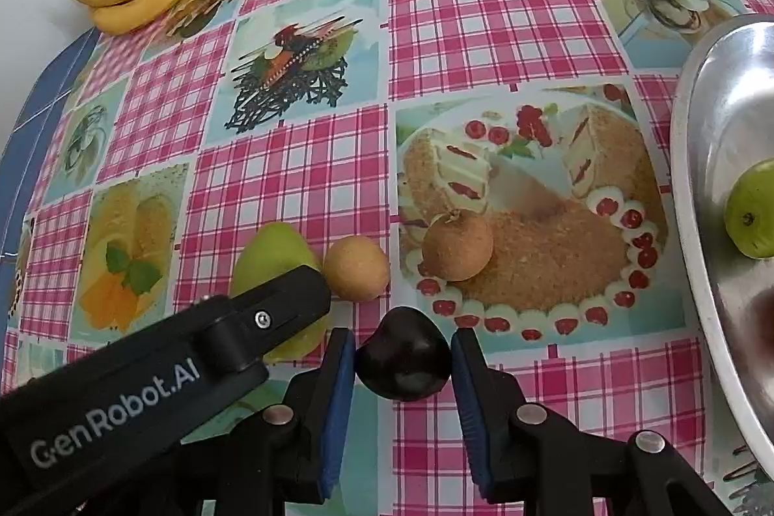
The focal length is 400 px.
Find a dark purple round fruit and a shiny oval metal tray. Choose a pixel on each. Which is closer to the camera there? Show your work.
Dark purple round fruit: pixel (403, 362), depth ≈ 11.0 cm
Shiny oval metal tray: pixel (726, 102), depth ≈ 13.1 cm
Compare the depths: 11.0 < 13.1
Closer to the camera: dark purple round fruit
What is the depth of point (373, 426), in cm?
14.1
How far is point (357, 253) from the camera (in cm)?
14.8
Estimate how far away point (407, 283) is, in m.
0.157
